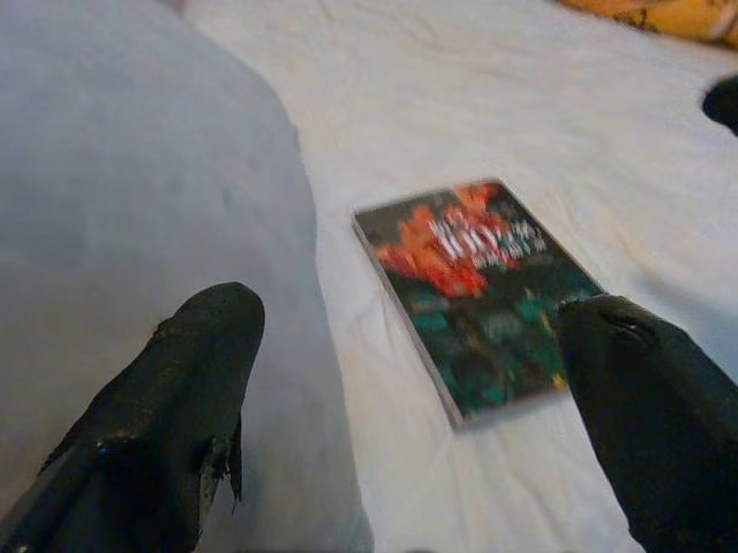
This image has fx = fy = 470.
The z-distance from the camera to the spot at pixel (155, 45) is 274 millimeters.
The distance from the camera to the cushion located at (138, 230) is 176 millimeters.
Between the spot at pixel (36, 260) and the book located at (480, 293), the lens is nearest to the spot at pixel (36, 260).
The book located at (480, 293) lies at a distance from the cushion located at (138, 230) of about 240 millimeters.
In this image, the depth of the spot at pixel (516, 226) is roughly 400 millimeters.
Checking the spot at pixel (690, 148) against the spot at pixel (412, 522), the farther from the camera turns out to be the spot at pixel (690, 148).
